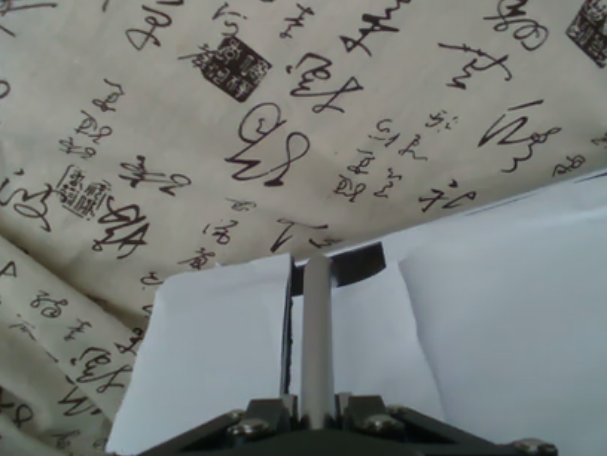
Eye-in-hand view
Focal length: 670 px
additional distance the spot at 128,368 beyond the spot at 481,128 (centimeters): 9.0
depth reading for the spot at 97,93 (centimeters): 39.0
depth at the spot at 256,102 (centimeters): 39.3
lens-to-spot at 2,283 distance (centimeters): 45.6
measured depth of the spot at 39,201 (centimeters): 42.9
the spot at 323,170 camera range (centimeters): 41.5
